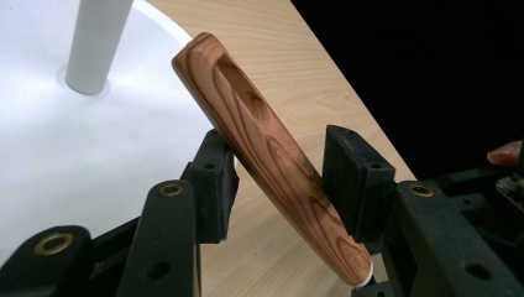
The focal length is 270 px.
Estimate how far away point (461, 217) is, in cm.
6.2
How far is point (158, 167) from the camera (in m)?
0.15
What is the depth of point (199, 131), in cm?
18.4
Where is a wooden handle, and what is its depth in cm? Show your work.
Location: (245, 120)
Opposite edges: (188, 44), (366, 282)
Span in pixels = sqrt((366 - 188)^2 + (282 - 44)^2) = 297 px
Actual span ≈ 10.4 cm
Distance = focal length * actual span / span in pixels = 270 * 10.4 / 297 = 9.5 cm
